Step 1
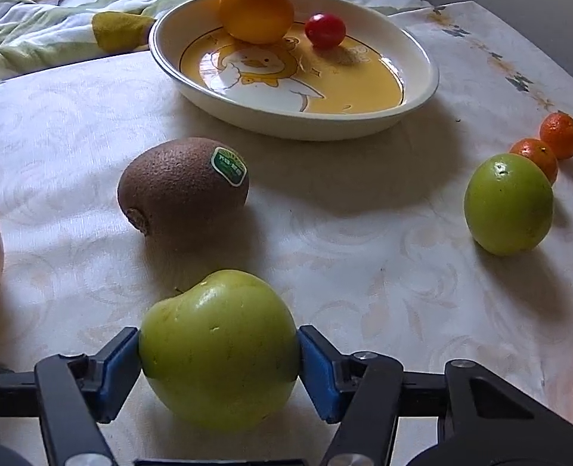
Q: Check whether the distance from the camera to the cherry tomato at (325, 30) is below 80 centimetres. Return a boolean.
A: True
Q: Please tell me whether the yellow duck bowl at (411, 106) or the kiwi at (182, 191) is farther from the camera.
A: Of the two, the yellow duck bowl at (411, 106) and the kiwi at (182, 191), the farther is the yellow duck bowl.
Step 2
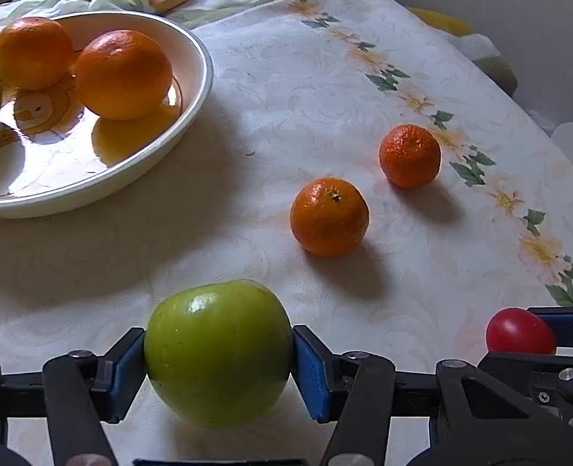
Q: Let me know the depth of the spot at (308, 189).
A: From where the picture was taken, the spot at (308, 189) is about 20.5 centimetres away.
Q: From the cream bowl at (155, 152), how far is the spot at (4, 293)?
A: The distance separating the cream bowl at (155, 152) and the spot at (4, 293) is roughly 10.0 centimetres.
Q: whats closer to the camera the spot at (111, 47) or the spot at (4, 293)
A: The nearer to the camera, of the spot at (111, 47) and the spot at (4, 293), is the spot at (4, 293).
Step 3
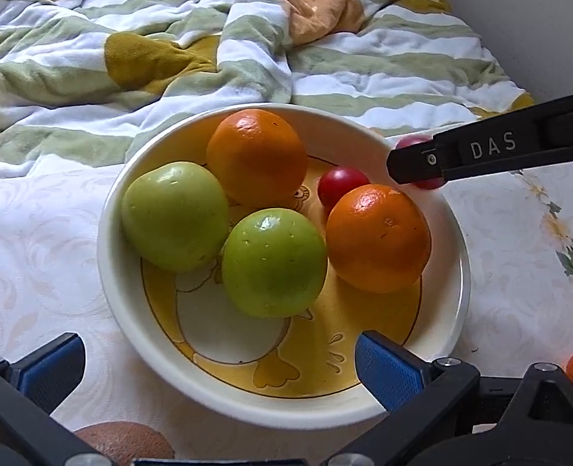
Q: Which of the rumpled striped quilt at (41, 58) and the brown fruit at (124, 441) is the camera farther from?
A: Measured from the camera, the farther of the rumpled striped quilt at (41, 58) and the brown fruit at (124, 441) is the rumpled striped quilt.
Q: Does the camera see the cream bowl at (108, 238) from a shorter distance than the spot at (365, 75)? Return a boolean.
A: True
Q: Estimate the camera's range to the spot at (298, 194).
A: From the viewpoint of this photo, the spot at (298, 194) is 27.6 centimetres away.
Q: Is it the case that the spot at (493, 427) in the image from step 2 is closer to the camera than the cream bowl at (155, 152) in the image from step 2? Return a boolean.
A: True
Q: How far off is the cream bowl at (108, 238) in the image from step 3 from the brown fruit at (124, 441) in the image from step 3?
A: Between the brown fruit at (124, 441) in the image from step 3 and the cream bowl at (108, 238) in the image from step 3, the distance is 9.8 centimetres.
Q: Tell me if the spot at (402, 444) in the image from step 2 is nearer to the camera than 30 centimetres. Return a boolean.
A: True
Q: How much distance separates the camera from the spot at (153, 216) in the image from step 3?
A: The spot at (153, 216) in the image from step 3 appears at a camera distance of 20.3 centimetres.
